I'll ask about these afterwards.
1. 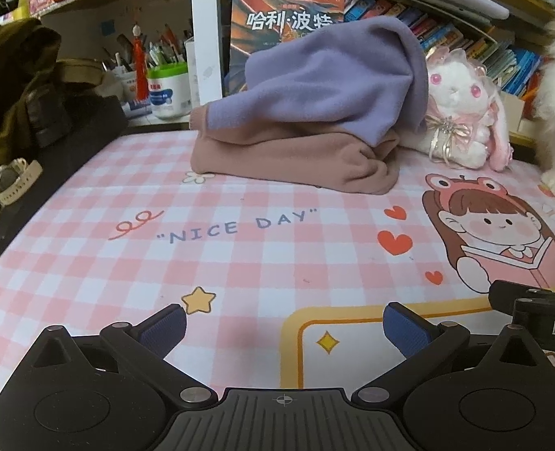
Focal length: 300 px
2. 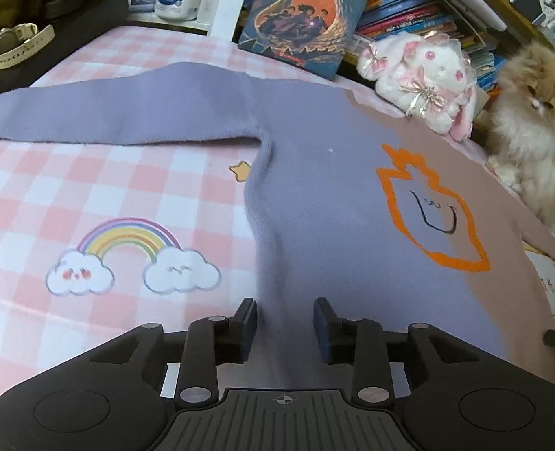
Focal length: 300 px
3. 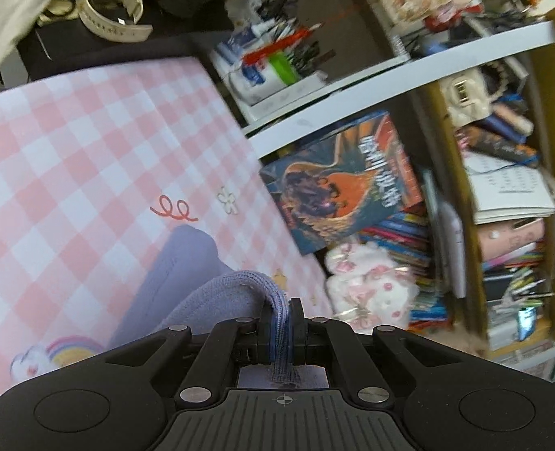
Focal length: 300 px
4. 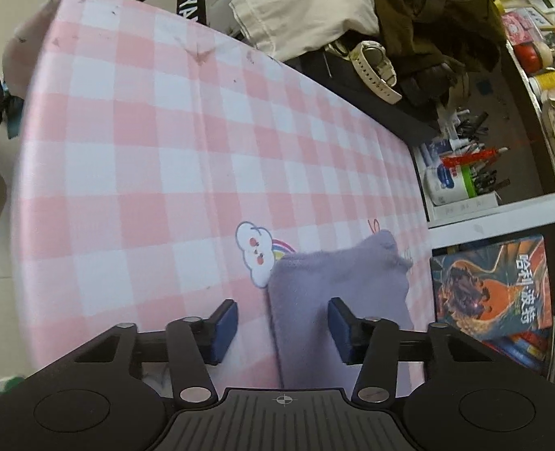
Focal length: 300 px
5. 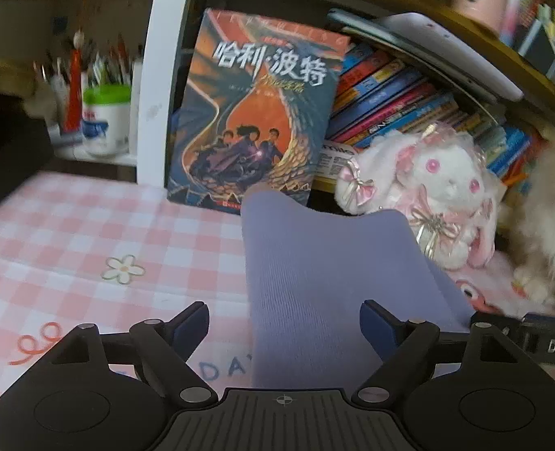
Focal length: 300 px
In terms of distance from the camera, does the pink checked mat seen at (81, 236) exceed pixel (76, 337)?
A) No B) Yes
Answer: B)
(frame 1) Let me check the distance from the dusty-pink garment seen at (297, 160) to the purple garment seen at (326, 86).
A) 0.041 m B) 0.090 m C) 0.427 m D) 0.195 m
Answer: B)
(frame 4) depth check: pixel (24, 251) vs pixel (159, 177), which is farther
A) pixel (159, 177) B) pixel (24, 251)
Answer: A)
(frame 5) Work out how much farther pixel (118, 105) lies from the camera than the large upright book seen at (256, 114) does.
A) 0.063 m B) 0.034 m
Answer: A)
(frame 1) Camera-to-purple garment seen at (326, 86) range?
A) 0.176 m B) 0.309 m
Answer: B)
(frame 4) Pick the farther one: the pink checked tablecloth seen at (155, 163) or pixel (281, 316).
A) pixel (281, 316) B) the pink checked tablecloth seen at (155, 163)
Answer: A)
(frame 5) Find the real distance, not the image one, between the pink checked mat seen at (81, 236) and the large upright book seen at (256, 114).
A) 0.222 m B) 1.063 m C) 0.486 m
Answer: A)
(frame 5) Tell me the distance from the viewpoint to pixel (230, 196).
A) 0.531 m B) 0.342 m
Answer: B)
